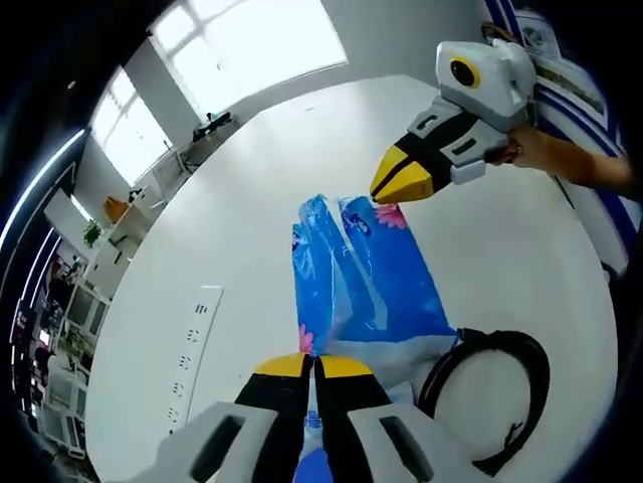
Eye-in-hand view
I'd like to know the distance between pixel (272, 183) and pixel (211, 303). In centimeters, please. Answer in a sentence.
The distance of pixel (272, 183) from pixel (211, 303) is about 25.7 cm.
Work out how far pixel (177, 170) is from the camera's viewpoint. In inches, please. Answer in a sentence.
From the lens, pixel (177, 170) is about 73.2 in away.
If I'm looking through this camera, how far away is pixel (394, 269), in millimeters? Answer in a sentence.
Relative to the camera, pixel (394, 269) sits at a depth of 124 mm.
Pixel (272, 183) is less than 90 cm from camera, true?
yes
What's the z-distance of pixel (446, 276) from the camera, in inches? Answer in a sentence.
Relative to the camera, pixel (446, 276) sits at a depth of 6.8 in.
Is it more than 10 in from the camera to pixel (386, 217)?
no
